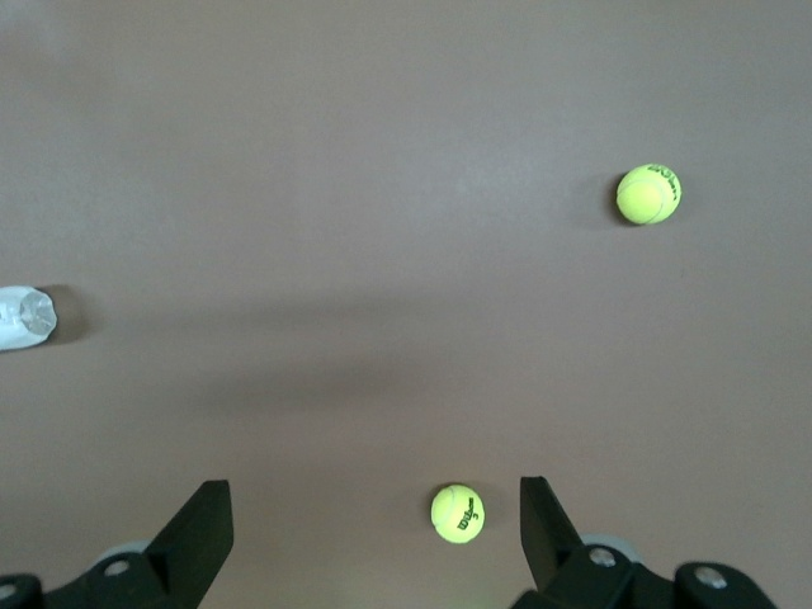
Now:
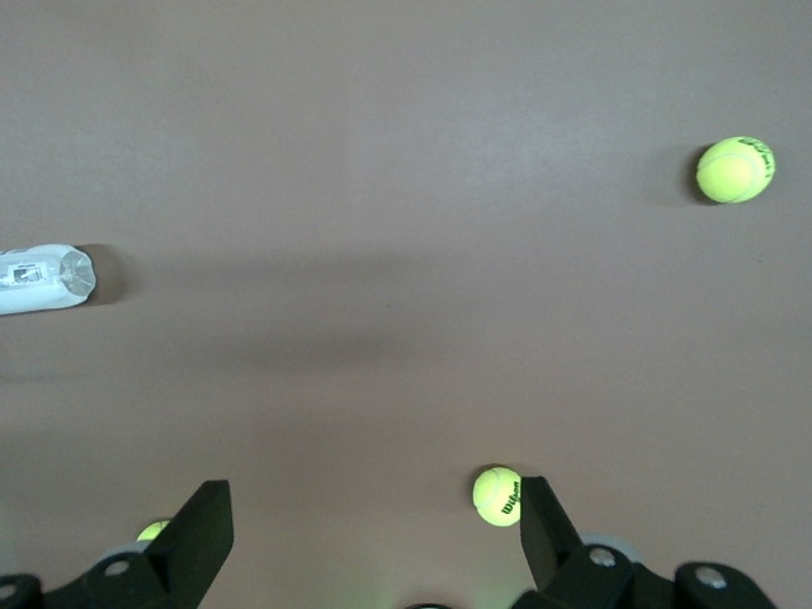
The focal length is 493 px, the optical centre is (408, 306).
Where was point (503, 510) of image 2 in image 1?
[459, 527]
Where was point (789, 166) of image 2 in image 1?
[695, 189]
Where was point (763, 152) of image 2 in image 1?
[669, 178]
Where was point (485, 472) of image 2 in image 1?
[442, 491]
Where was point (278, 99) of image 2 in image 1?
[230, 144]
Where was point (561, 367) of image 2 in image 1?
[508, 383]
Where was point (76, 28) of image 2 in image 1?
[39, 85]
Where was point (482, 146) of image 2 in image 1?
[421, 180]
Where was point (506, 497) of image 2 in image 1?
[462, 514]
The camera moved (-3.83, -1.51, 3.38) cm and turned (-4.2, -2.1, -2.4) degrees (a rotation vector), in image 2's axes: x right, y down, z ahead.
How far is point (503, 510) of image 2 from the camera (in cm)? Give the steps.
Same point in image 1: (459, 527)
Lens distortion: small
Without the rotation = (459, 527) rotated by (4.2, 2.1, 2.4) degrees = (467, 488)
Parallax in x = 467 − 503 = -36 px
Pixels from centre = 467 − 408 = 59 px
Depth = (focal length × move right − pixels from centre × move ahead) / parallax = (493 × (-3.83) − 59 × 3.38) / (-36) = (-1888.19 − 199.42) / (-36) = -2087.61 / (-36) = 58.0 cm
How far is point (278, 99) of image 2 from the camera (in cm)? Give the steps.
Same point in image 1: (230, 144)
Lens distortion: small
Without the rotation = (230, 144) rotated by (4.2, 2.1, 2.4) degrees = (253, 98)
Parallax in x = 253 − 278 = -25 px
Pixels from centre = 253 − 408 = -155 px
Depth = (focal length × move right − pixels from centre × move ahead) / parallax = (493 × (-3.83) − (-155) × 3.38) / (-25) = (-1888.19 − (-523.9)) / (-25) = -1364.29 / (-25) = 54.6 cm
